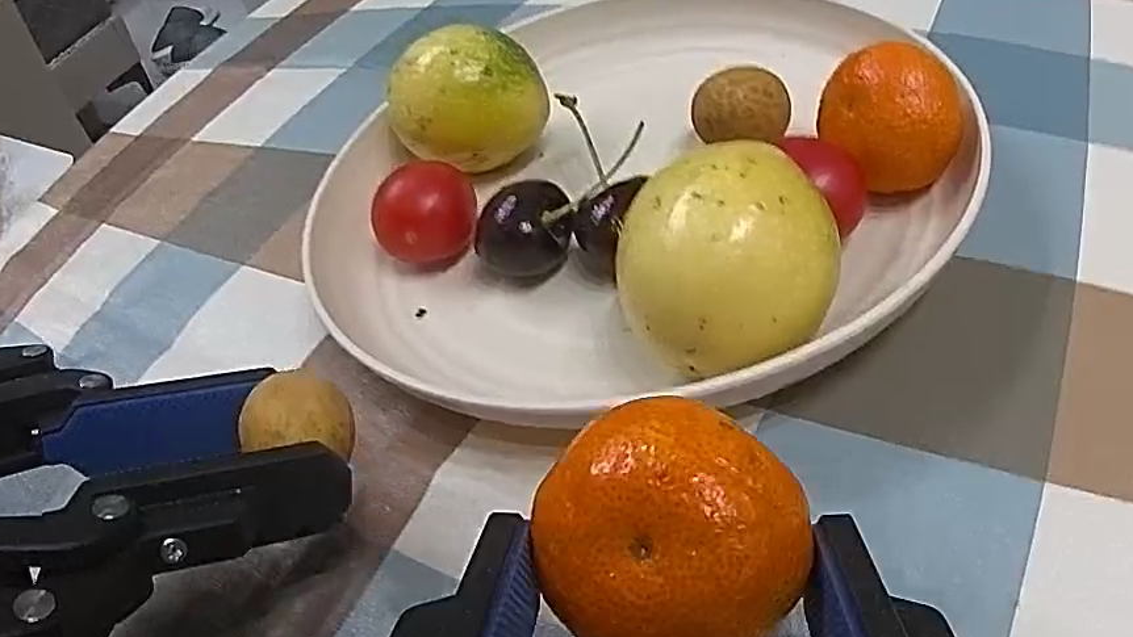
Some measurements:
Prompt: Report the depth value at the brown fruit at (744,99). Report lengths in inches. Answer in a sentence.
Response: From the lens, the brown fruit at (744,99) is about 8.5 inches away.

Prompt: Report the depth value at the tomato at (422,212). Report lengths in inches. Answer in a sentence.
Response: From the lens, the tomato at (422,212) is about 8.3 inches away.

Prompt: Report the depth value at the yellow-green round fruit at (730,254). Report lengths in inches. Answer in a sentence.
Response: From the lens, the yellow-green round fruit at (730,254) is about 6.0 inches away.

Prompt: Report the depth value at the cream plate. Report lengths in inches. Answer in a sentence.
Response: From the lens, the cream plate is about 7.7 inches away.

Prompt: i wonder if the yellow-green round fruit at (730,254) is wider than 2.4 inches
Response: Nope

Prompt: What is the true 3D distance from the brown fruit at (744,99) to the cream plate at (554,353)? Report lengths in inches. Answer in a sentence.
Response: Between the brown fruit at (744,99) and the cream plate at (554,353), the distance is 3.5 inches.

